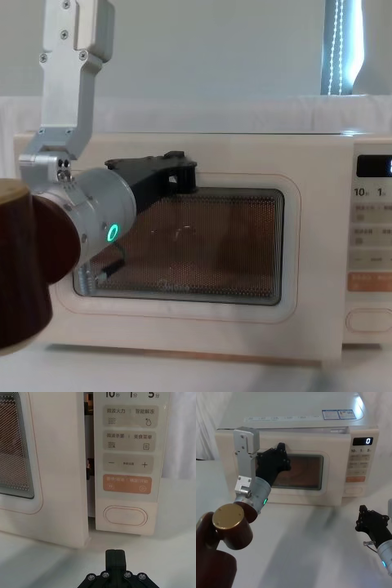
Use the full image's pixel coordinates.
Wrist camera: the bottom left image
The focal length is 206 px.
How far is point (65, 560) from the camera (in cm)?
25.4
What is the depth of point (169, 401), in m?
0.202
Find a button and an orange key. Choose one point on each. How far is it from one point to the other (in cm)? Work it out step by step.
Button: pixel (125, 516), depth ≈ 26.8 cm
Orange key: pixel (128, 484), depth ≈ 24.8 cm
Difference in the image plane ≈ 4.1 cm
Depth difference = 26.8 - 24.8 = 2.0 cm
Straight-line distance = sqrt(difference in the image plane^2 + depth difference^2) = sqrt(4.1^2 + 2.0^2) = 4.6 cm
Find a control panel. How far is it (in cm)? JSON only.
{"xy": [128, 436], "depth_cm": 22.4}
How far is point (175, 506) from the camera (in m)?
0.373
